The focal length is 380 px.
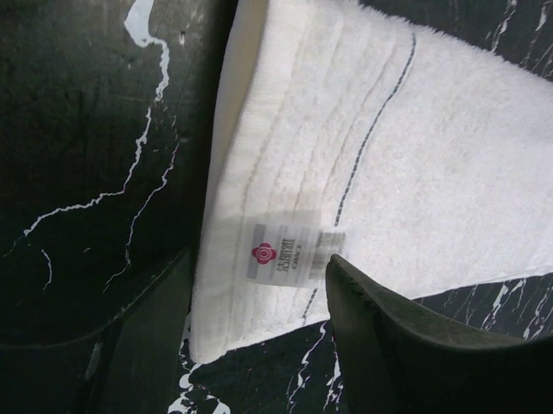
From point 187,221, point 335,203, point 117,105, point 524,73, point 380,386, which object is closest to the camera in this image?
point 380,386

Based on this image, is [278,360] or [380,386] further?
[278,360]

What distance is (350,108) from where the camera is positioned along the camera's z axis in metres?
0.148

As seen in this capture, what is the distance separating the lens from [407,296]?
249 millimetres

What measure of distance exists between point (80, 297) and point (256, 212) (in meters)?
0.071

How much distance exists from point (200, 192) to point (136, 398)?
0.076 metres

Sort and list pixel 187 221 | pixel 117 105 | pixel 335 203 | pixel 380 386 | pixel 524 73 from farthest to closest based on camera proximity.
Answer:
pixel 524 73 → pixel 335 203 → pixel 187 221 → pixel 117 105 → pixel 380 386

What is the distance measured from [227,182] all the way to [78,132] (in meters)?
0.049

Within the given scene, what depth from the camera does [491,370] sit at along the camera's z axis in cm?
4.4

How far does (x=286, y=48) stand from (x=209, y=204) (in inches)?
2.27

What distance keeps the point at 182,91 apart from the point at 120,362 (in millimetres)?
84

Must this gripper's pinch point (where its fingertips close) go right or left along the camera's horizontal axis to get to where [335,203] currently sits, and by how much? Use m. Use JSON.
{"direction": "right", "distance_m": 0.035}

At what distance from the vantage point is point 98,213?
0.402 ft

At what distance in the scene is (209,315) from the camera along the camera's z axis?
151 mm

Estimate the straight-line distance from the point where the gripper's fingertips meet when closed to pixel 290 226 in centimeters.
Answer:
2.0

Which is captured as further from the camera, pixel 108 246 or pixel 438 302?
pixel 438 302

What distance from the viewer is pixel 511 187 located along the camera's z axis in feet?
0.856

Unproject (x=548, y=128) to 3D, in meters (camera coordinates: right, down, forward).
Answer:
(0.175, -0.051, 0.245)

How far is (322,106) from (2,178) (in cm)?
10.6

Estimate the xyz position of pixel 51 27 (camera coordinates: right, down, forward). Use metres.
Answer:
(-0.059, -0.047, 0.095)

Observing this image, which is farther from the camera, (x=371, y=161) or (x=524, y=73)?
(x=524, y=73)

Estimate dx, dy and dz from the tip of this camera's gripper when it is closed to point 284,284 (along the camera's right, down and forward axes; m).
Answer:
(0.012, 0.014, 0.017)

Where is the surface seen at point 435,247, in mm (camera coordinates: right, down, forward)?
(101, 26, 242)

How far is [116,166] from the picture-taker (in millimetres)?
119

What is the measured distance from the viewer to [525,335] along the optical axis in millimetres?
480

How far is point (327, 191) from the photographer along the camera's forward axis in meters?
0.166

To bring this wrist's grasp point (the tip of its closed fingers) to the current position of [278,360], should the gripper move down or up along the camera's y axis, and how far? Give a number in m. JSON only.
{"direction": "down", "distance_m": 0.069}
